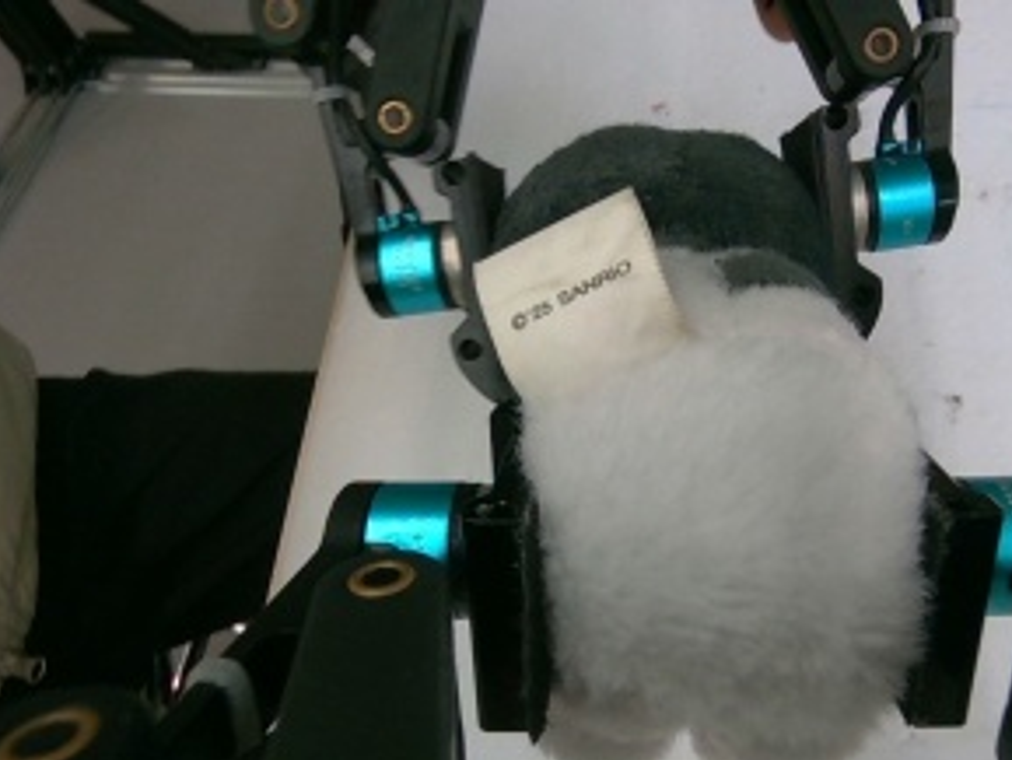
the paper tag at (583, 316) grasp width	1.9 centimetres
